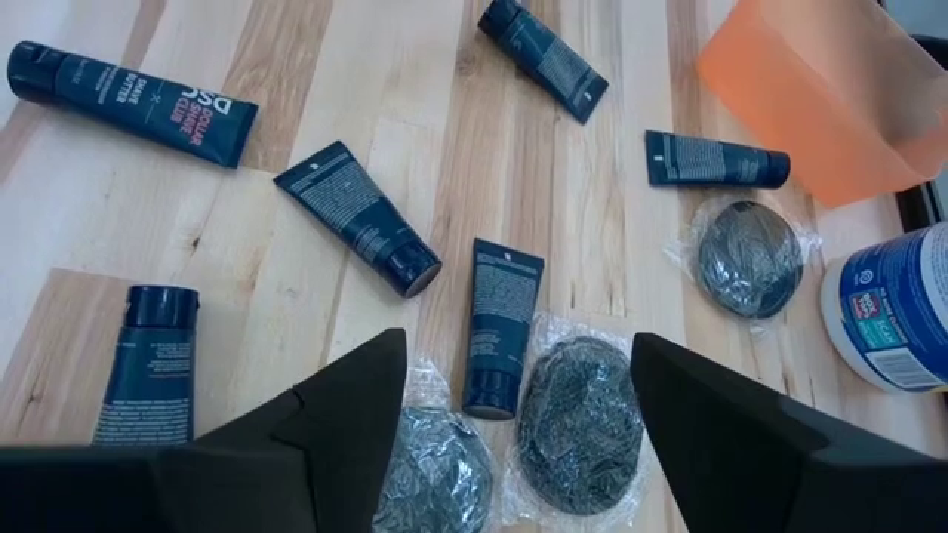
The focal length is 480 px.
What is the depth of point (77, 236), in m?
0.236
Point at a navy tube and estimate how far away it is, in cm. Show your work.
Position in the image: (172, 113)
Edge pixels: (119, 126), (137, 73)
Apparent size = sqrt((137 - 119)^2 + (126 - 73)^2) = 56 px
True size: about 3.0 cm
Distance = focal length * true size / apparent size = 480 * 3.0 / 56 = 25.7 cm
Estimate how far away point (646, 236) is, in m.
0.333
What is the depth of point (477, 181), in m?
0.310
